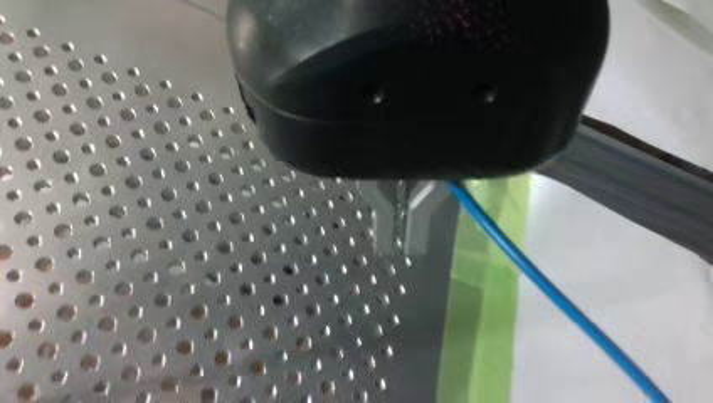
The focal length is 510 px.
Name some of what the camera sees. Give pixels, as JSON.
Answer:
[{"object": "blue cable", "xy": [545, 284]}]

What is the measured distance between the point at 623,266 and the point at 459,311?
151 mm

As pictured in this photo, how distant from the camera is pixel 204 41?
1.123 ft

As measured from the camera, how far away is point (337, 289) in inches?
12.19

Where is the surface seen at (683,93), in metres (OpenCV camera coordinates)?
(0.317, -0.123, 0.506)

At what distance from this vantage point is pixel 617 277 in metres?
0.386

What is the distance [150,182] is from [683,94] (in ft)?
1.630

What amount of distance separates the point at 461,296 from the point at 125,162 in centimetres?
22.3

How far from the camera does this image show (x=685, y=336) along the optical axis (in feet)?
1.277

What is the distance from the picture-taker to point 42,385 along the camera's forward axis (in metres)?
0.244

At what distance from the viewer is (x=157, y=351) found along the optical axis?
26.5cm

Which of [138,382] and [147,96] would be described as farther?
[147,96]

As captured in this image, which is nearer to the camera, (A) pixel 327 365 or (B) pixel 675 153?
(A) pixel 327 365

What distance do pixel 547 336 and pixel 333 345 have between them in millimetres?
150

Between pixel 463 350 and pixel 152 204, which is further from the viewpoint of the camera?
pixel 463 350

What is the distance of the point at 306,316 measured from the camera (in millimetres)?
298

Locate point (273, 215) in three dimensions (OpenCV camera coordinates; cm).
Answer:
(-5.5, -0.1, 31.3)

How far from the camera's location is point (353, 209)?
0.333 metres
